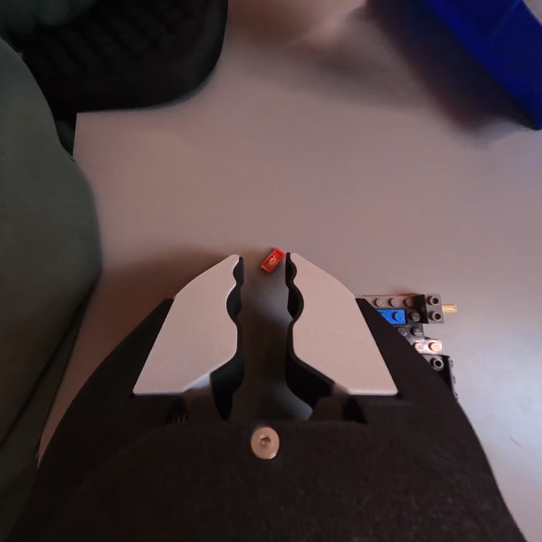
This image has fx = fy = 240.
**Tell which is farther away: the point at <264, 121> or the point at <242, 495>.**
the point at <264, 121>

**What's the distance from my viewpoint to the point at <32, 34>, in mm?**
about 189 millimeters

**Report the point-to-point distance between the point at <1, 433> and the point at <338, 501>. (in mm)**
about 176 millimeters

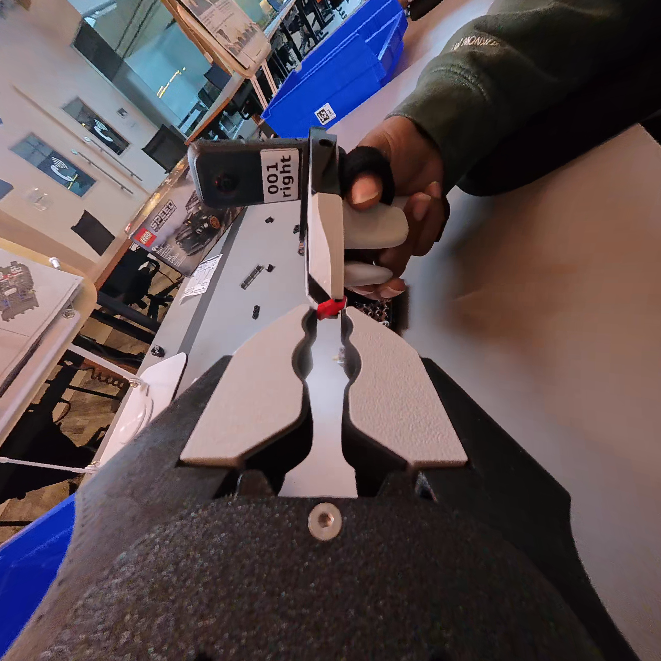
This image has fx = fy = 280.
**Tell which is farther away: the point at <278, 108> or the point at <272, 575>.**
the point at <278, 108>

**What's the distance from my viewpoint to the point at <343, 129>, in mm?**
about 549 millimeters

**Report the point-to-point distance between the point at <12, 52> and the point at <345, 615>. (in mm)**
about 6725 millimeters

